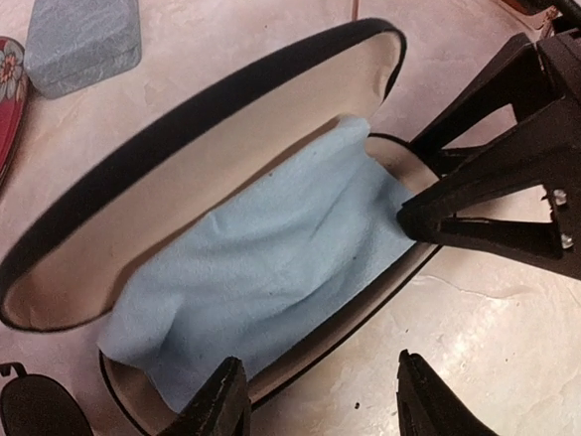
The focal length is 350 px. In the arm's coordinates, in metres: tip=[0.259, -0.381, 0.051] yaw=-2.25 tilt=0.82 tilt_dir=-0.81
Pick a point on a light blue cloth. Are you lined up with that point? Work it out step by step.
Light blue cloth: pixel (272, 261)
Spot straight below the gripper: (313, 362)
Error right in the picture: about -0.015 m
Error up in the picture: about 0.037 m
Picture right, in the arm's axes = (cos(yaw), sin(yaw)) = (cos(-2.25), sin(-2.25)) = (-0.628, -0.778)
Picture up, in the arm's axes = (-sin(yaw), cos(yaw)) = (0.778, -0.628)
Move = error right * picture right + error up * picture up = -0.015 * (-0.628, -0.778) + 0.037 * (0.778, -0.628) = (0.038, -0.012) m
Target = tip + move = (0.259, -0.381) + (0.038, -0.012) = (0.297, -0.393) m
Length of the move = sqrt(0.038^2 + (-0.012)^2) = 0.040 m
Lined up (within 0.02 m)? 0.040 >= 0.02, so no
